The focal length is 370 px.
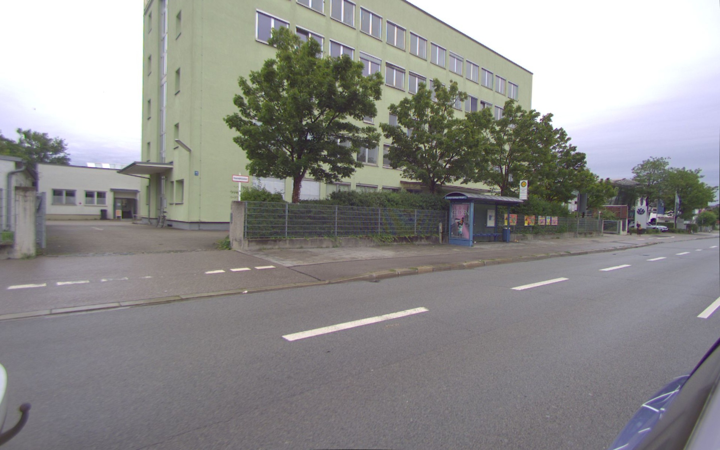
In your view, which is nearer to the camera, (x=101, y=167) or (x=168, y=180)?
(x=168, y=180)

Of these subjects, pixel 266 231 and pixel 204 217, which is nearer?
pixel 266 231

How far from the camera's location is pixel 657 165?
53696 millimetres

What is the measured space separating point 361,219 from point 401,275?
237 inches

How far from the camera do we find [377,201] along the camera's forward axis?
17.2 m

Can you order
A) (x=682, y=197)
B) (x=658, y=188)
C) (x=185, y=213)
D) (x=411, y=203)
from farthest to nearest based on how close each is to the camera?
(x=682, y=197) → (x=658, y=188) → (x=185, y=213) → (x=411, y=203)

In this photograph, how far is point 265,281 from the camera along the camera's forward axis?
864 cm

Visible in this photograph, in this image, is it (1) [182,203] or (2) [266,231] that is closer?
(2) [266,231]

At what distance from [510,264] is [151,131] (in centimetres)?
2779

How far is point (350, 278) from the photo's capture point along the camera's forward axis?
955 cm

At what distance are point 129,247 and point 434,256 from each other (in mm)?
10332

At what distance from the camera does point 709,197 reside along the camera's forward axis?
6291 cm

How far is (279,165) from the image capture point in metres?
14.6

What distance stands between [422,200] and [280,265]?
34.7ft

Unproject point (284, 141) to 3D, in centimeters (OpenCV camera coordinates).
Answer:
(-285, -302, 1486)

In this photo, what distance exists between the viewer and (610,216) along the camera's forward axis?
43.8 metres

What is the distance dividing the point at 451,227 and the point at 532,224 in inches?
410

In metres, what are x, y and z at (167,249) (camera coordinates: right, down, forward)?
(-5.85, 0.88, 11.60)

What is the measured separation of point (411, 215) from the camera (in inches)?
747

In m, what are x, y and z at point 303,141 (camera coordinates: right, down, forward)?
(-1.93, -2.85, 13.99)

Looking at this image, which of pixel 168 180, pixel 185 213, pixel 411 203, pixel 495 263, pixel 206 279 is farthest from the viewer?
pixel 168 180

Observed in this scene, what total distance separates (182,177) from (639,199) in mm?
67057

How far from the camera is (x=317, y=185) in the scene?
2651cm
